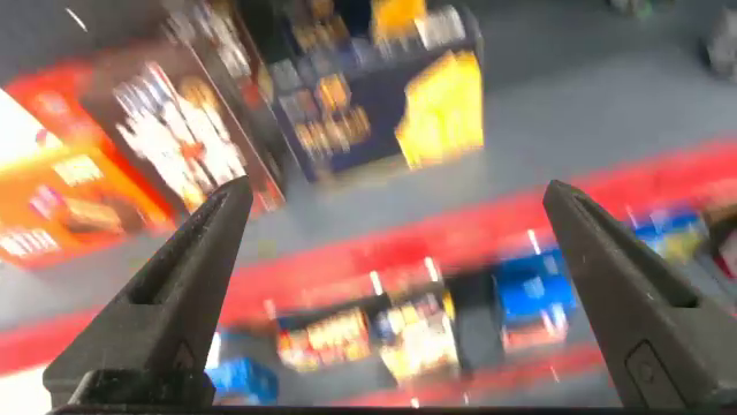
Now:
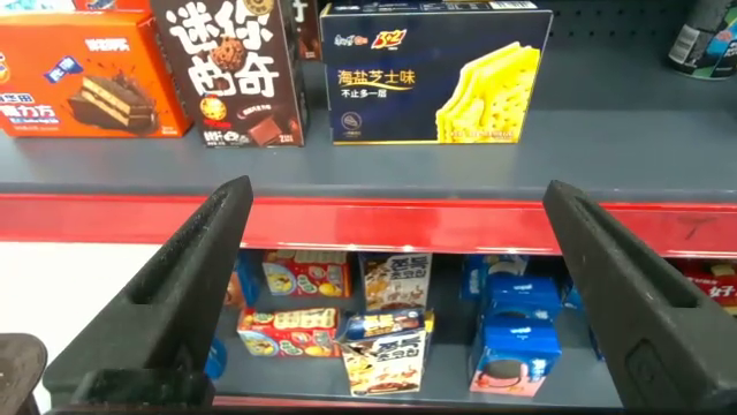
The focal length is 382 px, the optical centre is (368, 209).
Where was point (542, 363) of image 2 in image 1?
[561, 310]
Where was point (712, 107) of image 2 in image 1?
[661, 40]
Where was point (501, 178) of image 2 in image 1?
[474, 184]
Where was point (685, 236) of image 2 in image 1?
[656, 191]
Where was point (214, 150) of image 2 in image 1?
hidden
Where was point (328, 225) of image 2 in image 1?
[330, 274]
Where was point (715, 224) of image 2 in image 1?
[680, 173]
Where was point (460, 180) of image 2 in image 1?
[437, 198]
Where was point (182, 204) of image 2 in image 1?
hidden
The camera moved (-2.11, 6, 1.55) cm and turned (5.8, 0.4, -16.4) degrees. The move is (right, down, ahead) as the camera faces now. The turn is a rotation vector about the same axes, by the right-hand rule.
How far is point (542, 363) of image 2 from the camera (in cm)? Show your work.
Same point in image 1: (561, 310)
Lens distortion: small
Without the rotation = (561, 310) rotated by (-5.8, -0.4, 16.4) degrees = (522, 404)
Parallax in y = 404 - 363 = 41 px
Pixels from centre = 404 - 209 = 195 px
Depth = (focal length · move down - pixels from centre · move ahead) / parallax = (382 · 6 - 195 · 1.55) / 41 = (2292 - 302.25) / 41 = 1989.75 / 41 = 48.5 cm
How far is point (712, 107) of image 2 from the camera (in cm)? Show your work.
Same point in image 1: (661, 40)
Lens distortion: small
Without the rotation = (661, 40) rotated by (-5.8, -0.4, 16.4) degrees = (678, 169)
Parallax in y = 169 - 107 = 62 px
Pixels from centre = 169 - 209 = -40 px
Depth = (focal length · move down - pixels from centre · move ahead) / parallax = (382 · 6 - (-40) · 1.55) / 62 = (2292 - (-62)) / 62 = 2354 / 62 = 38.0 cm
